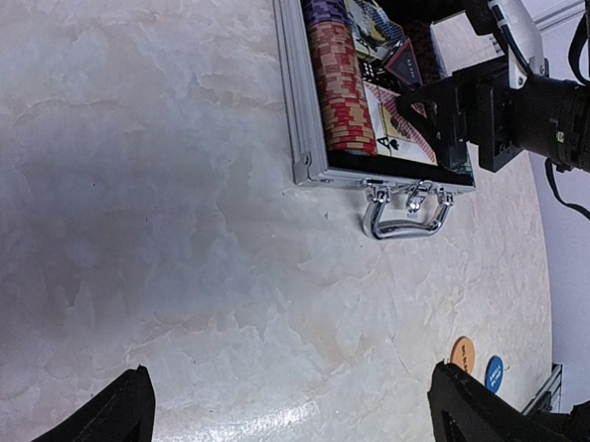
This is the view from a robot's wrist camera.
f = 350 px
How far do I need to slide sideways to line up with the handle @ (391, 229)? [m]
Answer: right by 0.08 m
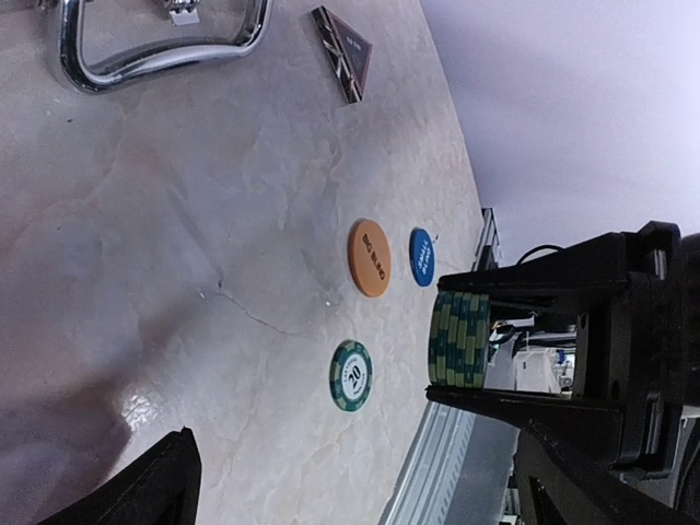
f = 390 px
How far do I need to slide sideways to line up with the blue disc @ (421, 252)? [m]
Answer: right by 0.06 m
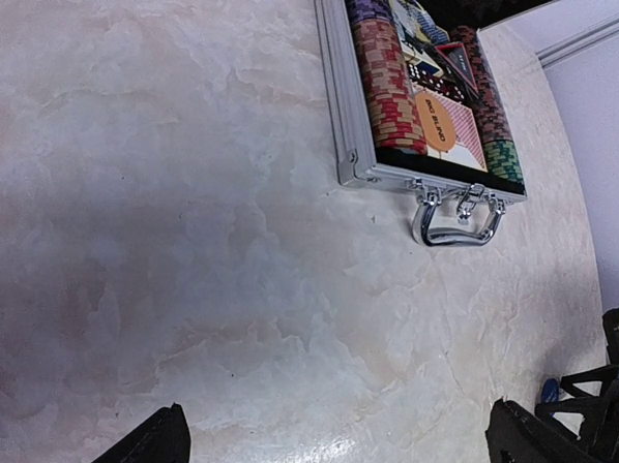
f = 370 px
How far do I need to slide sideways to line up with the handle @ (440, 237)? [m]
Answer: right by 0.08 m
